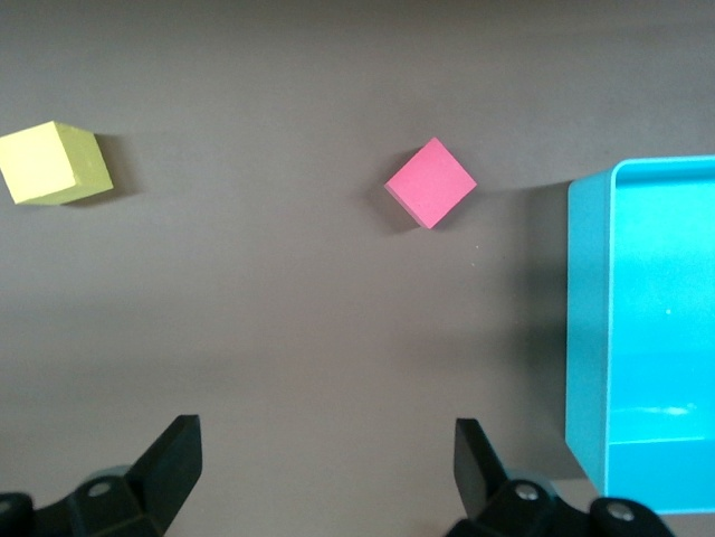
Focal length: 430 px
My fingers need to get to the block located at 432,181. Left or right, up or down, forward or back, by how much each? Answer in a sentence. 3.2in right, 4.5in up and 10.0in forward to get there.
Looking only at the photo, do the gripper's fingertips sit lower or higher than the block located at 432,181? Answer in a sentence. The gripper's fingertips are lower in the photo.
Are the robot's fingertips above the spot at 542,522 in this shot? Yes.
